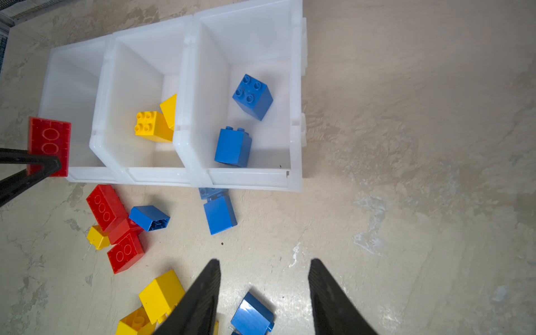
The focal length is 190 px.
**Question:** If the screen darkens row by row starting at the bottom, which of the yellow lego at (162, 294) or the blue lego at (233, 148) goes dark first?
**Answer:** The yellow lego.

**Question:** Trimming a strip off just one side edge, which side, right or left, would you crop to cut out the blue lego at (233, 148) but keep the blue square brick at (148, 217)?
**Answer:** Right.

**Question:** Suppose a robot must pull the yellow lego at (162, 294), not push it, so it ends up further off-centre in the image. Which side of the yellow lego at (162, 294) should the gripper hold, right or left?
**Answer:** Left.

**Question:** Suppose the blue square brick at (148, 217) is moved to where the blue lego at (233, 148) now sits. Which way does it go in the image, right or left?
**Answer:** Right.

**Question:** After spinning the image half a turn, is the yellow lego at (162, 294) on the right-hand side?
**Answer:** Yes.

